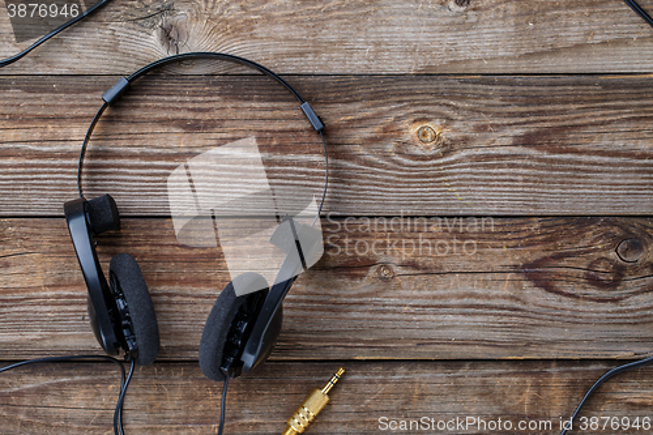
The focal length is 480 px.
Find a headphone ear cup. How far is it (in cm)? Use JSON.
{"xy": [137, 306], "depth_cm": 23.6}
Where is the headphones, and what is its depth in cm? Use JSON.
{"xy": [129, 293], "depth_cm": 23.7}
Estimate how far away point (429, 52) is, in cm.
27.5
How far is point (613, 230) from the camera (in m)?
0.278
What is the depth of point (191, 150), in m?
0.274
